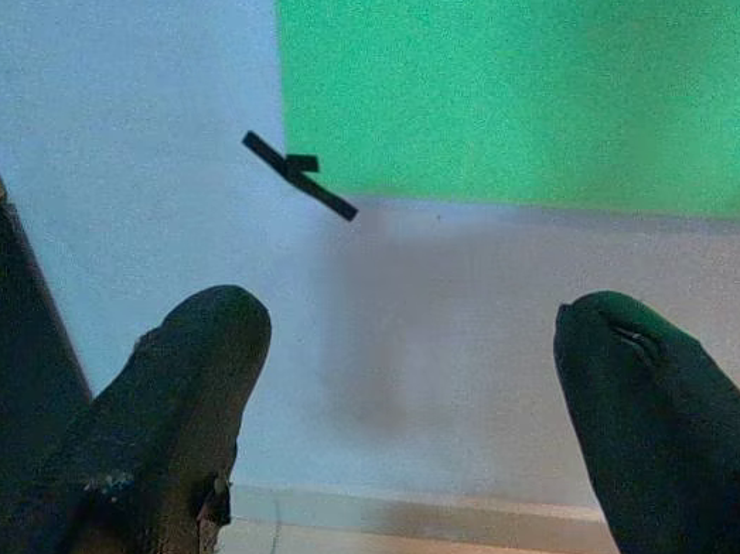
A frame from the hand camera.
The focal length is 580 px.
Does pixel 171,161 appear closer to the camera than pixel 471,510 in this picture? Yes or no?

yes

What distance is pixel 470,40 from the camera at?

Depth: 45.0 centimetres.

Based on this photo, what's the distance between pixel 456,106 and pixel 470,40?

That's roughly 5.5 centimetres.

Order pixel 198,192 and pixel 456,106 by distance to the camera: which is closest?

The nearer one is pixel 456,106.

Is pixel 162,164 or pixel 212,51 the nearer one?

It looks like pixel 212,51 is nearer.

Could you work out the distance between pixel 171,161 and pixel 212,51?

Approximately 12.4 centimetres.

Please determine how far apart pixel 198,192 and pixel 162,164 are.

I get 4.4 centimetres.

